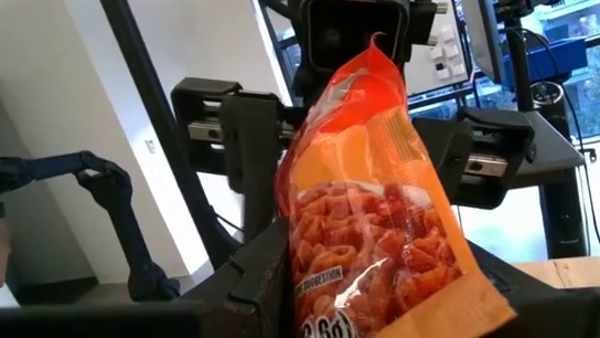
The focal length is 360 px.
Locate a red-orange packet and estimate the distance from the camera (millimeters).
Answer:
(372, 201), 80 millimeters

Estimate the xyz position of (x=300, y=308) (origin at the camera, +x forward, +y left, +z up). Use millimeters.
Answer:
(76, 0, -30)

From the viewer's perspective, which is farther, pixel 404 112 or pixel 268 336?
pixel 404 112

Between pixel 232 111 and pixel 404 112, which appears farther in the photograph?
pixel 232 111

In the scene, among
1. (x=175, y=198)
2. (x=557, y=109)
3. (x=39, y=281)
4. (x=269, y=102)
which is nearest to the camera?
(x=269, y=102)

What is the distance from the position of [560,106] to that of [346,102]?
4.990 ft

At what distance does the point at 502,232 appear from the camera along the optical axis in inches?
94.44

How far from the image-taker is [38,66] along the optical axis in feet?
9.97

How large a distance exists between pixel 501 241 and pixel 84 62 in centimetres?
338.4

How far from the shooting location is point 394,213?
7.7 cm

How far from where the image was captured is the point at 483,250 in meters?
0.08

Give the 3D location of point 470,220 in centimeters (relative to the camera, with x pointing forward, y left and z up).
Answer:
(271.5, -133.0, -40.0)

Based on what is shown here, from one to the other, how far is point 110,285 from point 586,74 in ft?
15.48

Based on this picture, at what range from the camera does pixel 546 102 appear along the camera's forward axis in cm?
127.2

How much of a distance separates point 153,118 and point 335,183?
0.64m

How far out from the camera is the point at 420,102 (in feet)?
10.44

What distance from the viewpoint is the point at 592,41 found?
9.445 ft

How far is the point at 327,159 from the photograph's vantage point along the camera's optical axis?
9.0cm
